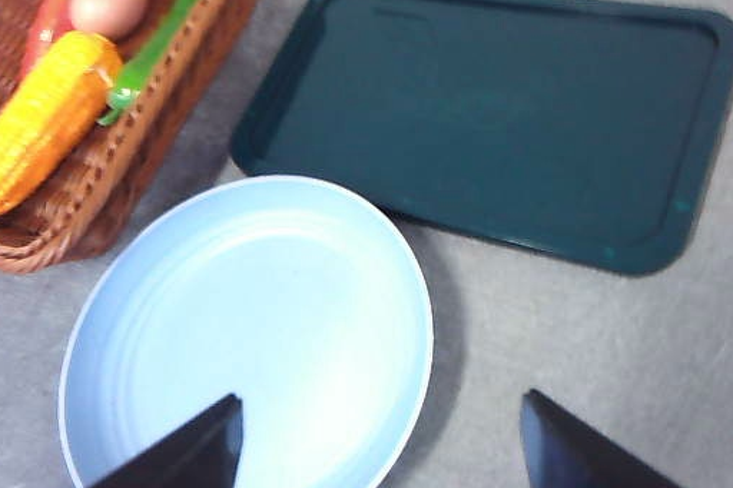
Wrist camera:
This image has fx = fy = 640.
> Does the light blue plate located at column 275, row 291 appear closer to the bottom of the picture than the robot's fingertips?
no
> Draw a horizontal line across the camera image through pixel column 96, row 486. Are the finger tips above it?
yes
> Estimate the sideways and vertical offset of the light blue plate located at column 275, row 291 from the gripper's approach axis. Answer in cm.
left by 5.9 centimetres and down by 7.5 centimetres
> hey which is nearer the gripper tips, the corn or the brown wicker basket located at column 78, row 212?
the brown wicker basket
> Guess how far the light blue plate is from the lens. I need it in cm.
35.8 centimetres
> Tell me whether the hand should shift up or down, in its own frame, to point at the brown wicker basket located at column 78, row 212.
down
